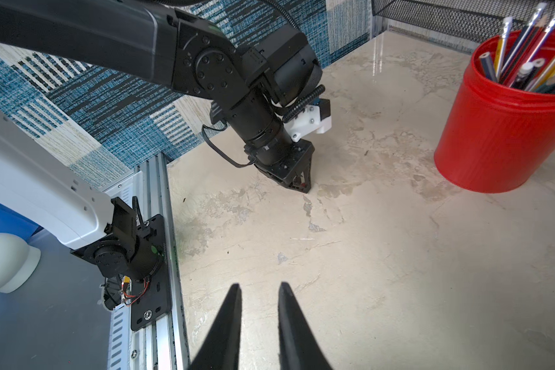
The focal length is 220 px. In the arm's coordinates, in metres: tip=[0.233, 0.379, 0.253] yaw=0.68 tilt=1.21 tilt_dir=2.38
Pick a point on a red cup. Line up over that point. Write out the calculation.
Red cup: pixel (507, 126)
Spot straight below the gripper: (322, 351)
Error right in the image ~ 0.233 m
Error up in the image ~ 0.164 m
Image right, in the arm's axes = (cos(yaw), sin(yaw)) = (cos(0.68), sin(0.68)) = (0.778, 0.629)
Image up, in the arm's axes = (-sin(yaw), cos(yaw)) = (-0.629, 0.778)
Move = error right * image right + error up * image up = 0.233 * (0.778, 0.629) + 0.164 * (-0.629, 0.778) = (0.078, 0.274) m
New position = tip + move = (0.233, 0.379) + (0.078, 0.274) = (0.311, 0.653) m
Length of the move = sqrt(0.078**2 + 0.274**2) = 0.285 m
Lined up already (within 0.02 m)? 0.285 >= 0.02, so no
